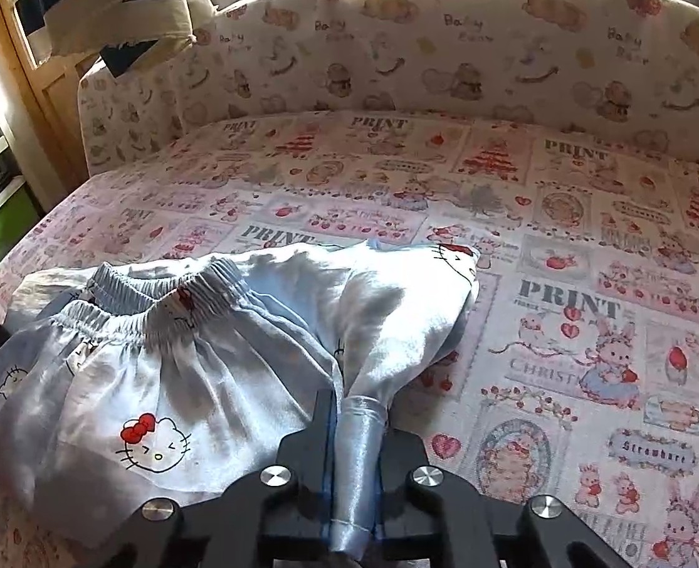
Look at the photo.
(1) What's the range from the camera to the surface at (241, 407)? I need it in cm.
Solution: 13 cm
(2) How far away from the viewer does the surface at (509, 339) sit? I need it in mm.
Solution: 157 mm
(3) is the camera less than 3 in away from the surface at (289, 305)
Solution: no
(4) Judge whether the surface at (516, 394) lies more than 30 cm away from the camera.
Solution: no
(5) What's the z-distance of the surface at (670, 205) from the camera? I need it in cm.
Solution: 20 cm
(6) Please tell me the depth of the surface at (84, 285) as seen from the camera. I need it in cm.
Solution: 21 cm
